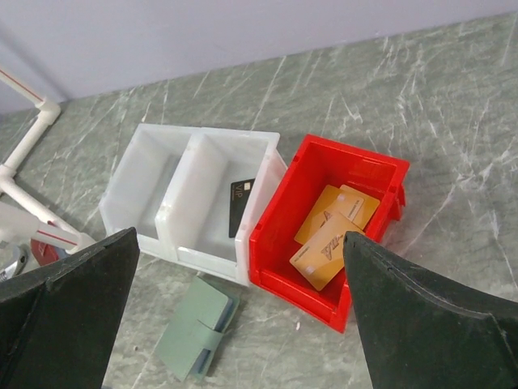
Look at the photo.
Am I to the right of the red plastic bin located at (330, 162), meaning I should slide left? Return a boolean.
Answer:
False
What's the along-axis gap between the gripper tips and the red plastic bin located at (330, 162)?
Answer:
0.219 m or so.
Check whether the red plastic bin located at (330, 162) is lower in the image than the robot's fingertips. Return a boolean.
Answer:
False.
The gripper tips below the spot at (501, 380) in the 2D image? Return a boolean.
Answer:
False.
